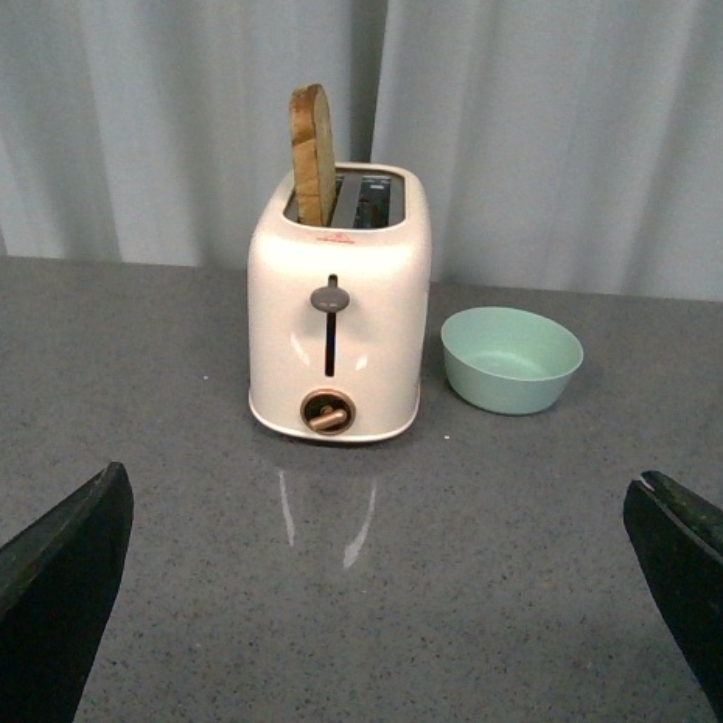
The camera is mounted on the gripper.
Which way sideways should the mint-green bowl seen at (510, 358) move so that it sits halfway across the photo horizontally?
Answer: Left
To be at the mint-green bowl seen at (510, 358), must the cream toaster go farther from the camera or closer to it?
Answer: Farther
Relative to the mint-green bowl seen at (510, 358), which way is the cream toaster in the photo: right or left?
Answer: Left
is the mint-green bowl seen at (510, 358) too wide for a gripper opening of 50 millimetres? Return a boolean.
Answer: True
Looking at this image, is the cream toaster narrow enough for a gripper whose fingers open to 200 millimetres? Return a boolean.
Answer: True
